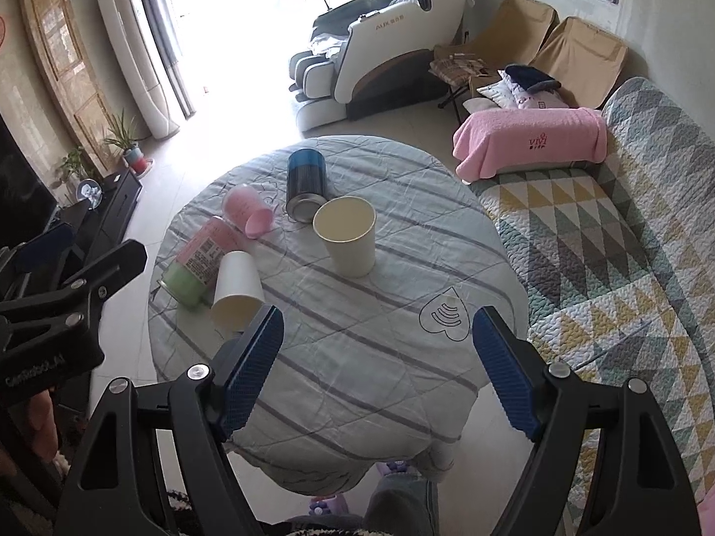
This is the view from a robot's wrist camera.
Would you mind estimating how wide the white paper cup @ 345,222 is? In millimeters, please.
64 millimeters
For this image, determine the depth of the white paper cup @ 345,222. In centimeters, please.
35.8 centimeters
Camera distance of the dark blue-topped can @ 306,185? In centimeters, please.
43.7 centimeters
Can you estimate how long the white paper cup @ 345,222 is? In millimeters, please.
101 millimeters
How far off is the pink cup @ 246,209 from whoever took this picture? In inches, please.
16.6 inches
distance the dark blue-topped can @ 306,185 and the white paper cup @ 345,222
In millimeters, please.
118 millimeters
